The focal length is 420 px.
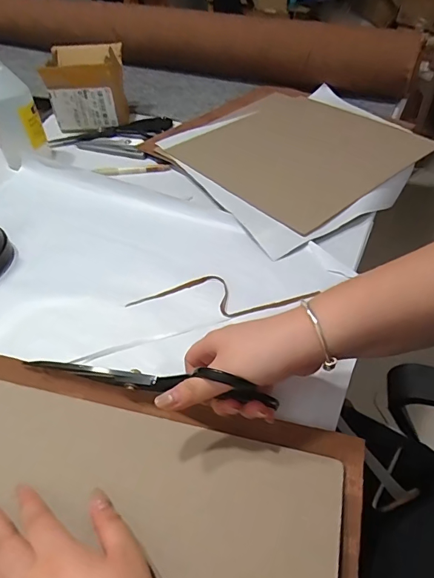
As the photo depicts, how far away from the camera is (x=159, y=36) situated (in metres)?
0.96

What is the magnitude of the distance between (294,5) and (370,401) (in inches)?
73.45

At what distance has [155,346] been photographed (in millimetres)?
459

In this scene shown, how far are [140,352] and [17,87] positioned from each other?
0.49 metres

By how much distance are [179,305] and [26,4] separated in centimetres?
103.6

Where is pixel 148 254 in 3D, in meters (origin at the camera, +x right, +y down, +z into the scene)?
(-0.092, -0.046, 0.564)

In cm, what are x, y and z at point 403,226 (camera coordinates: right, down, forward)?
(78.4, -26.4, 176.0)

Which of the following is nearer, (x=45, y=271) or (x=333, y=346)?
(x=333, y=346)

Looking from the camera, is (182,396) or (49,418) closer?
(182,396)

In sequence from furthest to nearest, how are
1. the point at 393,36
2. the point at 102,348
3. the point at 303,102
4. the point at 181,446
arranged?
1. the point at 303,102
2. the point at 393,36
3. the point at 102,348
4. the point at 181,446

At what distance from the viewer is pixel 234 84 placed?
0.94 metres

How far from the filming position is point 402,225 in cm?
176.4

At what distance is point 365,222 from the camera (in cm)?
59.1

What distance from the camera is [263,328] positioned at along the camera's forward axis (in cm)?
35.4

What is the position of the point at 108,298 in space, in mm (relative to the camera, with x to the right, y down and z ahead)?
(-131, 12, 508)

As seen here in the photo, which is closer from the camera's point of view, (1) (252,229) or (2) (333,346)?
(2) (333,346)

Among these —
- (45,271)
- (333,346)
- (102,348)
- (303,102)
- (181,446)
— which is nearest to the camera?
(333,346)

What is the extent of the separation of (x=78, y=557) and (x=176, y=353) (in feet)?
0.68

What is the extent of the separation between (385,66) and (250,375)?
0.73m

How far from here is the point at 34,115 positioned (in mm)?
686

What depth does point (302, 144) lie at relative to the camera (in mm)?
825

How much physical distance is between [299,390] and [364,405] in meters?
0.23

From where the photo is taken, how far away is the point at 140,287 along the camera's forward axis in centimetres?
52.2
